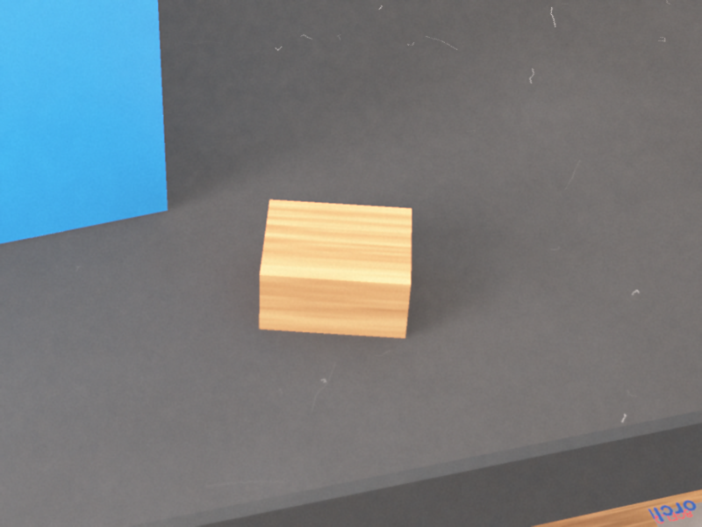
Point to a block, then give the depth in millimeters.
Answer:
(336, 269), 333 millimeters

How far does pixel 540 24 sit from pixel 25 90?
185 millimetres

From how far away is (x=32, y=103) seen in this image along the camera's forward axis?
33.7cm

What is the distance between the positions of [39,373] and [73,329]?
0.016 meters

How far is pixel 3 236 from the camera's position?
35.9 centimetres

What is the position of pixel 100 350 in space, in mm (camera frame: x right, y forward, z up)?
(-59, 333, -20)

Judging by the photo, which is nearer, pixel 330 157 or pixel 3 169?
pixel 3 169

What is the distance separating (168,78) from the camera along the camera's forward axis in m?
0.420

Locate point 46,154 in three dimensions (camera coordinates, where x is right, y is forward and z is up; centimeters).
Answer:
(-7.4, 34.7, 2.7)

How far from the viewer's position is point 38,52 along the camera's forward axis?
32.8cm

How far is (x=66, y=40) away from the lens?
0.329m

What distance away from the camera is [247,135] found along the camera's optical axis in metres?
0.400

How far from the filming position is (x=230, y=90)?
1.367ft

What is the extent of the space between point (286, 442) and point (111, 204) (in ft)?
0.289

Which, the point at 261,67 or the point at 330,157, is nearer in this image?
the point at 330,157

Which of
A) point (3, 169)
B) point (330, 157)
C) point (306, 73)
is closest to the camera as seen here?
point (3, 169)

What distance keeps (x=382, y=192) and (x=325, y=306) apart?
5.8 centimetres

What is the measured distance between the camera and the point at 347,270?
333 millimetres
